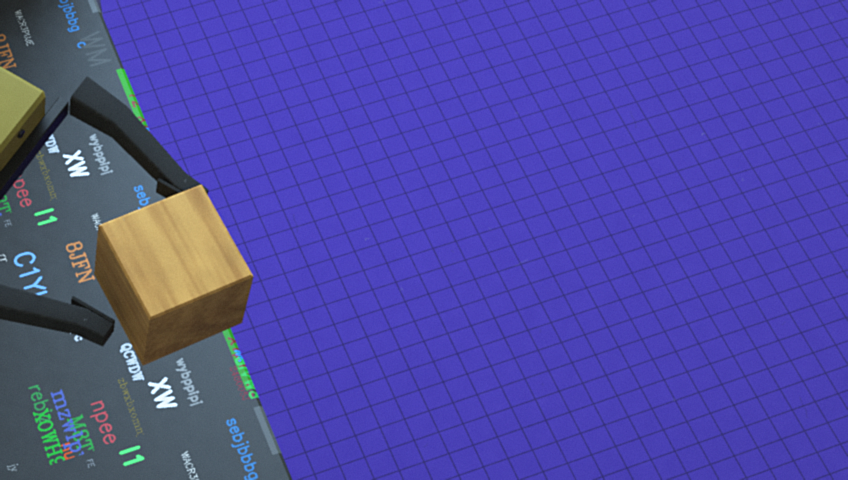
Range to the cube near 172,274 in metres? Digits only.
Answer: 0.97
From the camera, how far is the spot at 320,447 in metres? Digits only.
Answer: 1.90
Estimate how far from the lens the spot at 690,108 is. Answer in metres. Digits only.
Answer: 2.16
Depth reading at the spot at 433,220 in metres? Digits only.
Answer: 2.06
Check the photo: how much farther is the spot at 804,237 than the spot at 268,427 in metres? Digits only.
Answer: 0.89
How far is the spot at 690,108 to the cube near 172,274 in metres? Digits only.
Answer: 1.27
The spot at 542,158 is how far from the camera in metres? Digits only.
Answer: 2.11
